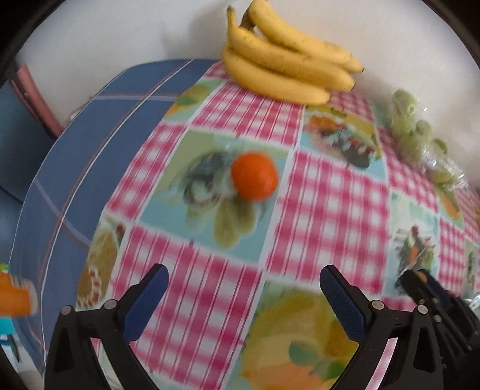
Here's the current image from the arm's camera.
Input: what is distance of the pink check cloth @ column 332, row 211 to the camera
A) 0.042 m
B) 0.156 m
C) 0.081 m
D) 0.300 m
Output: B
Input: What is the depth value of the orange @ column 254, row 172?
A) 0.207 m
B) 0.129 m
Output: B
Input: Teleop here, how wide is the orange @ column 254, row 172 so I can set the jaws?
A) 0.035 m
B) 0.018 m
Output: A
